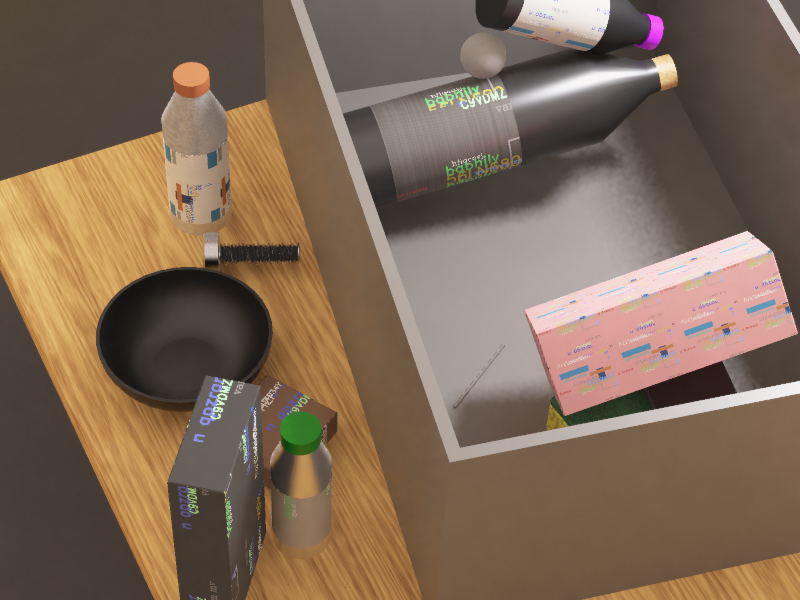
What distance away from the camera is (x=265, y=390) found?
144.7cm

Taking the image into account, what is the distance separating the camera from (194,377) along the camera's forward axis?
1.482m

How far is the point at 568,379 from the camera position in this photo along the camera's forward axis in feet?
4.520

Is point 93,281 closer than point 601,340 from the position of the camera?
No

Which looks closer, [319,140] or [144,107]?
[319,140]

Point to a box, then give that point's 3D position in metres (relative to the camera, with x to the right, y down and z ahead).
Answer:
(661, 322), at (0.202, 0.017, 1.371)

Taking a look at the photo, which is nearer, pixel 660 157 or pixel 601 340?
pixel 601 340

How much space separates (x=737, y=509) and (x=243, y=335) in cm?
44.3

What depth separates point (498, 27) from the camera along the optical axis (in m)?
1.497

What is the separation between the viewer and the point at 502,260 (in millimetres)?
1582

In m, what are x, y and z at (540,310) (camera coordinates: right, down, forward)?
(0.113, 0.008, 1.426)

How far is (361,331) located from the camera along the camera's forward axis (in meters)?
1.415

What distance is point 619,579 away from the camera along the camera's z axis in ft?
4.437

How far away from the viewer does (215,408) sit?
123.2cm

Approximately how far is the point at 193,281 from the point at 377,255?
0.272 metres

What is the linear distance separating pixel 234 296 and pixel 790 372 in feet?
1.565

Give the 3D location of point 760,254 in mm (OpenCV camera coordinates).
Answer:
(277, -35, 1363)

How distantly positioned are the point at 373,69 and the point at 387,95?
2.9 cm
